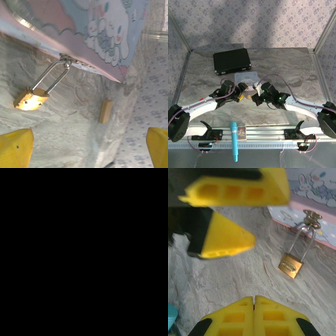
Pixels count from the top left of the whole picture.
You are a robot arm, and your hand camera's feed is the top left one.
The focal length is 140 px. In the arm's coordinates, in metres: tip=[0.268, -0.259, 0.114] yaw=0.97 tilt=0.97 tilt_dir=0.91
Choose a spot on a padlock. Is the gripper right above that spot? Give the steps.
Padlock: pixel (31, 98)
Spot straight below the gripper: (10, 92)
Gap right in the image ≈ 0.009 m
Gap up in the image ≈ -0.006 m
Image right, in the arm's axes = (cos(yaw), sin(yaw)) = (cos(0.97), sin(0.97)) = (0.565, 0.825)
Image up, in the arm's axes = (-sin(yaw), cos(yaw)) = (-0.825, 0.565)
Move = gap right × image right + gap up × image up = 0.009 × (0.565, 0.825) + (-0.006) × (-0.825, 0.565) = (0.010, 0.004) m
Target = tip + move = (0.268, -0.259) + (0.010, 0.004) = (0.278, -0.255) m
Distance to move = √(0.010² + 0.004²) = 0.011 m
Lined up (within 0.02 m)? 0.011 < 0.02, so yes
